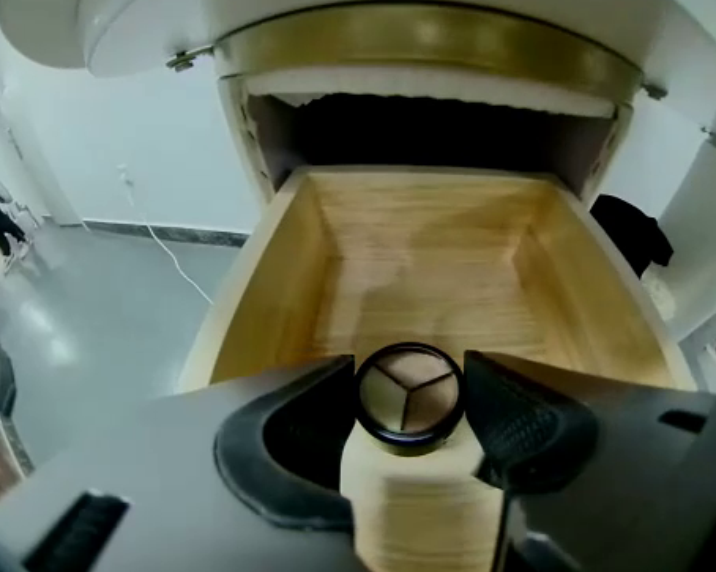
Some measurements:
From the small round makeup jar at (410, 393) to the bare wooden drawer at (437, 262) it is 160 millimeters.
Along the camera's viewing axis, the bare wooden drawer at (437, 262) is 226 millimeters out.
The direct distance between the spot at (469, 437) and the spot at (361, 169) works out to 211 millimeters.
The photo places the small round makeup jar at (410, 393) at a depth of 92 millimeters.
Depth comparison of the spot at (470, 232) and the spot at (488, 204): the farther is the spot at (470, 232).
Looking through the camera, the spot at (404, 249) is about 224 millimeters away.
